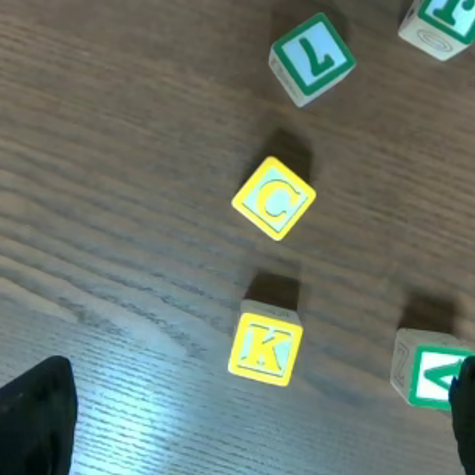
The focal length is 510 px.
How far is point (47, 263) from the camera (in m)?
0.267
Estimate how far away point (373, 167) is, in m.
0.274
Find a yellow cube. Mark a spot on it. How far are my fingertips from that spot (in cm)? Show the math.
Where the fingertips would meet: at (255, 387), depth: about 9.5 cm
Yellow cube: at (276, 197), depth: about 24.1 cm
Ahead = object depth - fingertip depth = 24.1 - 9.5 = 14.6 cm
Right of the fingertips: about 0.8 cm
Down from the fingertips: about -3.8 cm
Total distance = sqrt(ahead^2 + right^2 + down^2) = sqrt(14.6^2 + 0.8^2 + (-3.8)^2) = 15.1 cm
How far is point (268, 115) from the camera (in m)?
0.271
